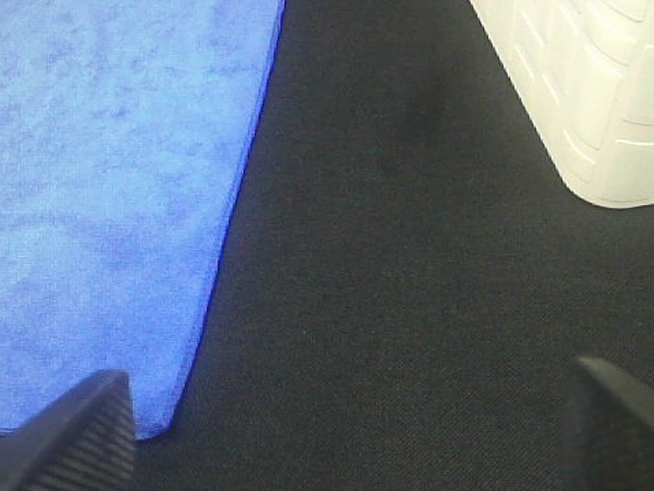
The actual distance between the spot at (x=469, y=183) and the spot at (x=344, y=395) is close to 17 centimeters.
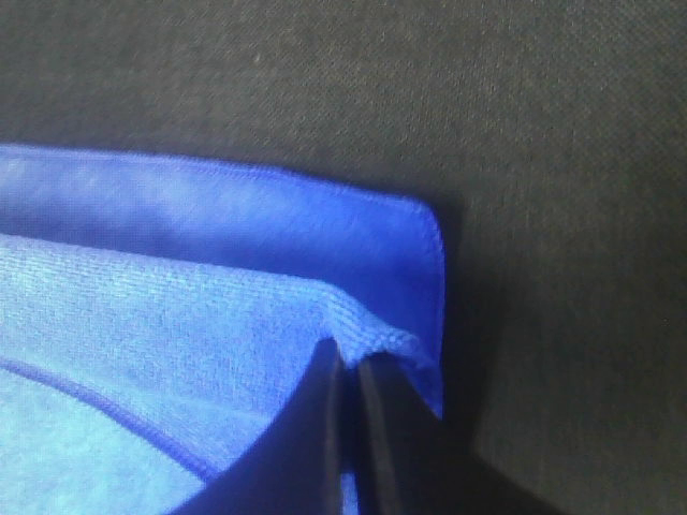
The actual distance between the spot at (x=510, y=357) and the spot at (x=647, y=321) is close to 4 centimeters.
